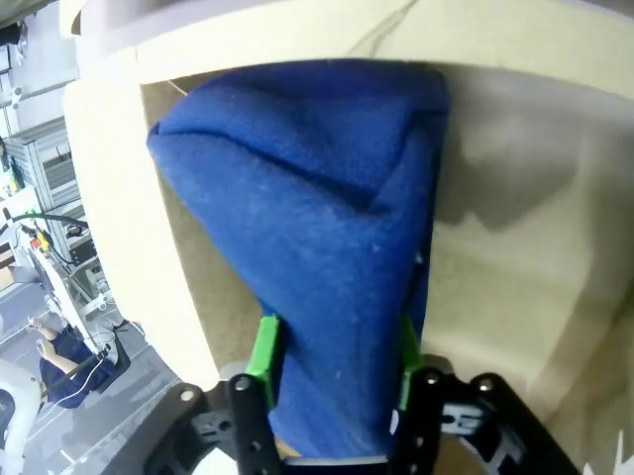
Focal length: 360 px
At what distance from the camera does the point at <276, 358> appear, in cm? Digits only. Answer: 11.6
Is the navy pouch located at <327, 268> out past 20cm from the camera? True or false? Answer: False
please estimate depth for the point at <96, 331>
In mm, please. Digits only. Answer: 1721
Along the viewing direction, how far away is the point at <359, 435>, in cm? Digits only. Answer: 11.9
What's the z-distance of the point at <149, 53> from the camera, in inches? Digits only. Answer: 3.9
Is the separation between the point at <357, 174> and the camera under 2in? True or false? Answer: False
